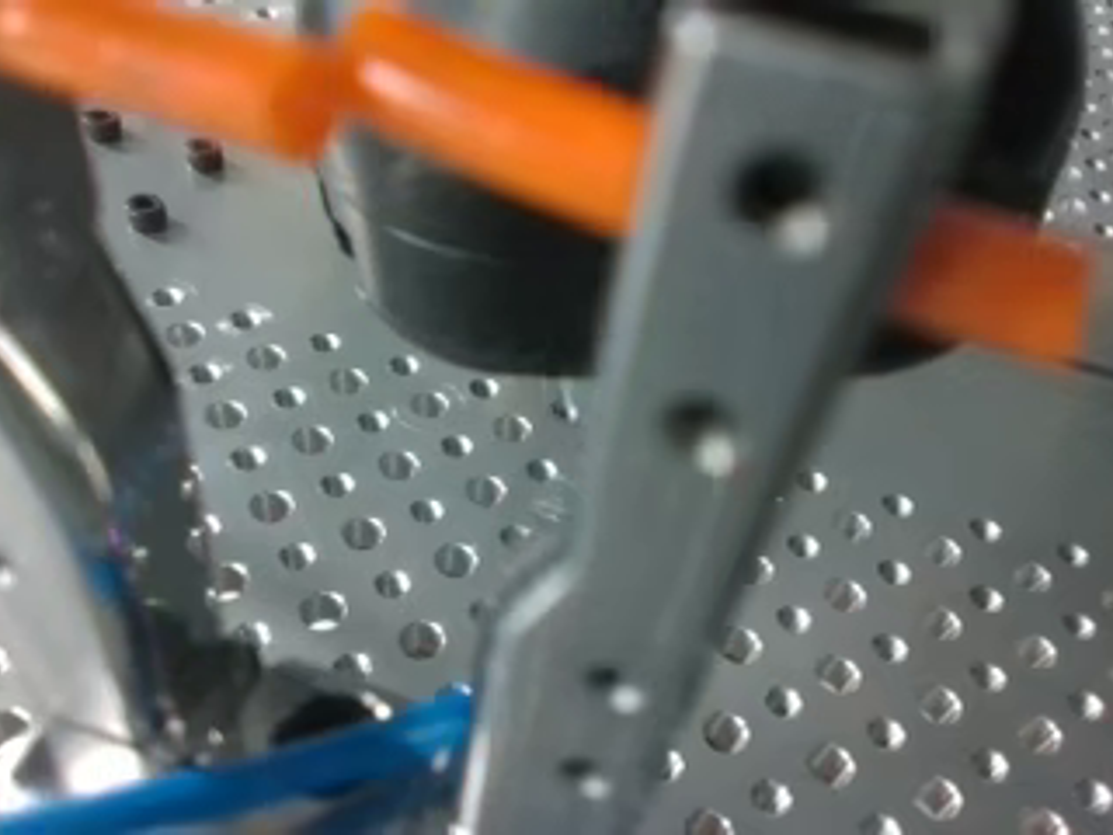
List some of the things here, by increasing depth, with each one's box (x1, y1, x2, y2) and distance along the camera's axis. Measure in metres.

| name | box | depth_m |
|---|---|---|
| black screw | [125, 195, 170, 237] | 0.273 |
| black screw | [188, 139, 226, 177] | 0.294 |
| black screw | [83, 108, 125, 146] | 0.295 |

